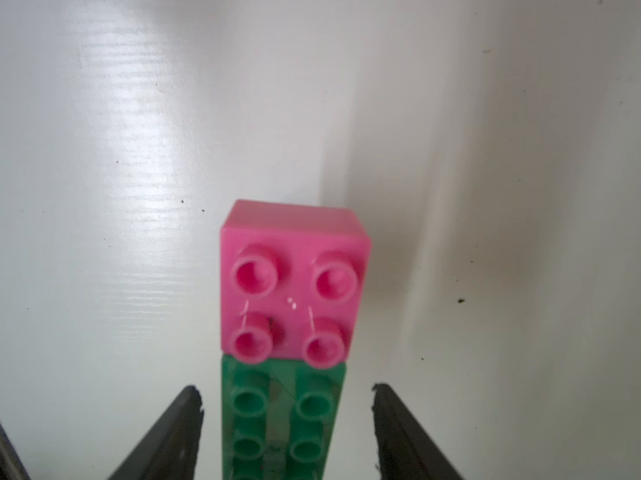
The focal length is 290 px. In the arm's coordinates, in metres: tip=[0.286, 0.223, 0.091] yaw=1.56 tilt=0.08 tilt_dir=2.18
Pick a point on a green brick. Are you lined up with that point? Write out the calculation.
Green brick: at (280, 434)
Where the gripper would land: (282, 406)
Error right in the image ≈ -0.001 m
Error up in the image ≈ -0.002 m
Image right, in the arm's axes = (cos(yaw), sin(yaw)) = (cos(1.56), sin(1.56)) = (0.011, 1.000)
Image up, in the arm's axes = (-sin(yaw), cos(yaw)) = (-1.000, 0.011)
Move = error right × image right + error up × image up = -0.001 × (0.011, 1.000) + (-0.002) × (-1.000, 0.011) = (0.002, -0.001) m
New position = tip + move = (0.286, 0.223) + (0.002, -0.001) = (0.288, 0.222) m
Length of the move = √(0.002² + (-0.001)²) = 0.002 m
Lined up (within 0.02 m)? 0.002 < 0.02, so yes
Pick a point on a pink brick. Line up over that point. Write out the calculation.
Pink brick: at (293, 281)
Where the gripper would land: (282, 406)
Error right in the image ≈ 0.003 m
Error up in the image ≈ 0.046 m
Image right, in the arm's axes = (cos(yaw), sin(yaw)) = (cos(1.56), sin(1.56)) = (0.011, 1.000)
Image up, in the arm's axes = (-sin(yaw), cos(yaw)) = (-1.000, 0.011)
Move = error right × image right + error up × image up = 0.003 × (0.011, 1.000) + 0.046 × (-1.000, 0.011) = (-0.046, 0.004) m
New position = tip + move = (0.286, 0.223) + (-0.046, 0.004) = (0.240, 0.227) m
Length of the move = √((-0.046)² + 0.004²) = 0.046 m
Lined up already (within 0.02 m)? 0.046 ≥ 0.02, so no
